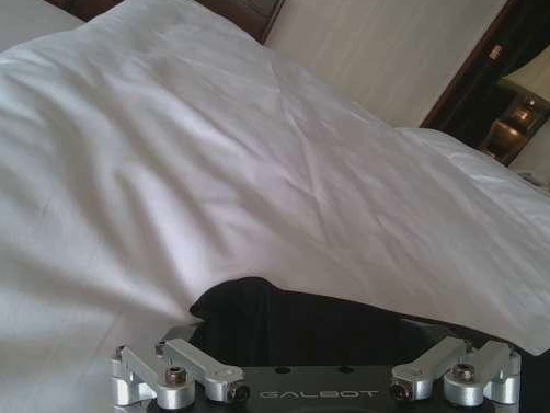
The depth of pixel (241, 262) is 24.4 cm.
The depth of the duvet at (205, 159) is 35.8 cm.
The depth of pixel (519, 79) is 231.6 cm.
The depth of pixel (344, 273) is 30.7 cm.
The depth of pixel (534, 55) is 331.6 cm.
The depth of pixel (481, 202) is 85.1 cm.
